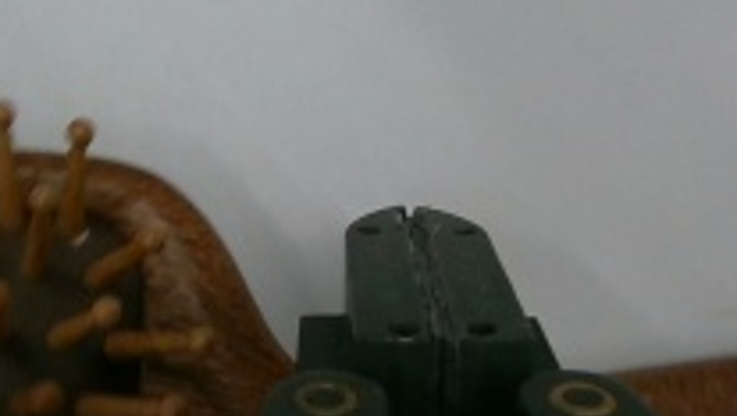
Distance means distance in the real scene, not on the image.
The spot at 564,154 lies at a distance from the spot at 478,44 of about 2.4 centimeters.
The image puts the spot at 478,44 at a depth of 13.5 centimeters.
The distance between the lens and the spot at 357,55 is 13.0 centimeters.
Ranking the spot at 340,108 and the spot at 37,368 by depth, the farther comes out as the spot at 340,108.
